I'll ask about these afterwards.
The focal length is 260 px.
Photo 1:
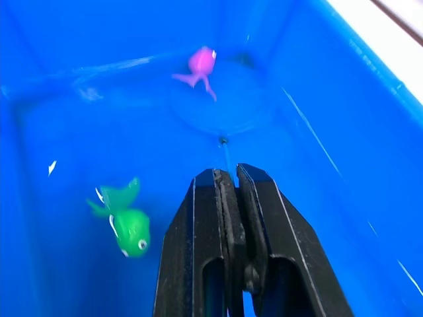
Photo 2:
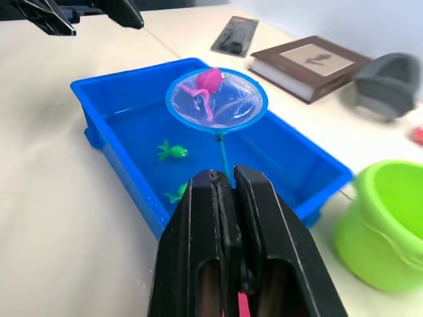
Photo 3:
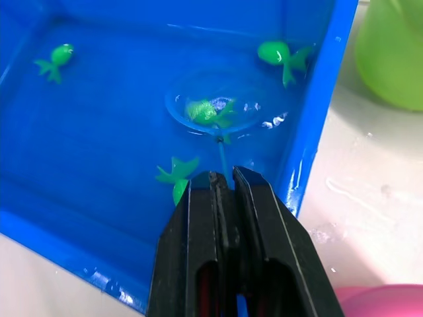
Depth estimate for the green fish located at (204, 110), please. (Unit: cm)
Roughly 18.4 centimeters.
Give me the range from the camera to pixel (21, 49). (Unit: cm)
24.5 centimeters from the camera.
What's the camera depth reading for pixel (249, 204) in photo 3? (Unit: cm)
Close to 6.8 centimeters.
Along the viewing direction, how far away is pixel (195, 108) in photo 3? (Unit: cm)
Somewhere near 18.6 centimeters.
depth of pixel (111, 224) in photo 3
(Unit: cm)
Roughly 20.4 centimeters.
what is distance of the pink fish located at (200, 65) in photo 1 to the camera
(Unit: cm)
Roughly 17.6 centimeters.
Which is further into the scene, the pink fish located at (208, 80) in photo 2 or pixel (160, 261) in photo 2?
My answer is the pink fish located at (208, 80) in photo 2.
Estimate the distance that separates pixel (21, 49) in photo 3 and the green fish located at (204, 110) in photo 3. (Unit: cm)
Close to 20.1 centimeters.
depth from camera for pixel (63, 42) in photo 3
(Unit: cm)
About 25.5 centimeters from the camera.
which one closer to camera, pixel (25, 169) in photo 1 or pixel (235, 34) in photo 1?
The closer one is pixel (25, 169) in photo 1.
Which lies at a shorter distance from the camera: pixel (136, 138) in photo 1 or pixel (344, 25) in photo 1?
Pixel (344, 25) in photo 1 is closest.
